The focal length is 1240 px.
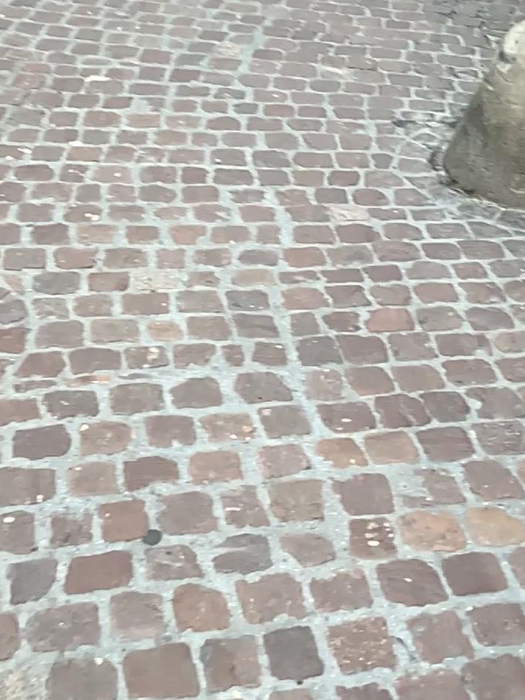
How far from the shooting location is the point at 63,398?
237 centimetres

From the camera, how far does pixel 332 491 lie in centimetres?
220

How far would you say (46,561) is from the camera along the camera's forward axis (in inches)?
79.7

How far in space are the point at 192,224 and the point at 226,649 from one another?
128 centimetres

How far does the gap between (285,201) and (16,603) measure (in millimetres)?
1410

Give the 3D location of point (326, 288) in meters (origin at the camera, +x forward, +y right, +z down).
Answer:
(2.73, 0.14, -0.14)

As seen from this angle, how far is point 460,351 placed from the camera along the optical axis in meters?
2.56

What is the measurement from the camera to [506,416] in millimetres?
2392

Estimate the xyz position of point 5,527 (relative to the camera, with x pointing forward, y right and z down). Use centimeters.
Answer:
(208, -42, 29)

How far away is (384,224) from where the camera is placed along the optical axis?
298 cm

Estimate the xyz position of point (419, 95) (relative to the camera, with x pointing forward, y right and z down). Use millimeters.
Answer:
(3680, 474, -761)

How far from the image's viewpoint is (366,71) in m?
3.81

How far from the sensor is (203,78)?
12.1ft

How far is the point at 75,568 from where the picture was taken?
2018 mm
